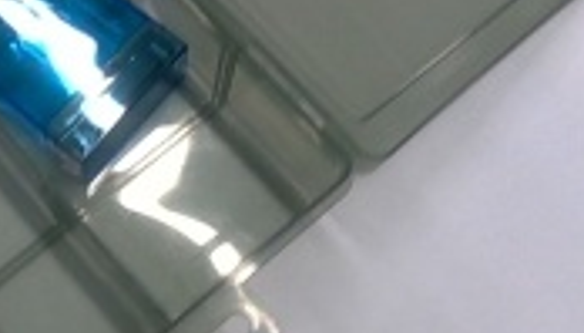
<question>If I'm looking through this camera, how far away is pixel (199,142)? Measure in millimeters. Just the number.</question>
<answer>235</answer>
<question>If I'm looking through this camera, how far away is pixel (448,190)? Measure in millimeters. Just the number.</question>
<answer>247</answer>
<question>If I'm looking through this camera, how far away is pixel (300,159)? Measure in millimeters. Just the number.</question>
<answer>230</answer>
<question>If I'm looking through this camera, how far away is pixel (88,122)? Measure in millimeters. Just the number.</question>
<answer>208</answer>
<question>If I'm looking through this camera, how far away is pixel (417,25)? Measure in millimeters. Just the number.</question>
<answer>261</answer>
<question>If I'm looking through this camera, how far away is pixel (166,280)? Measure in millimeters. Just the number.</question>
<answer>218</answer>
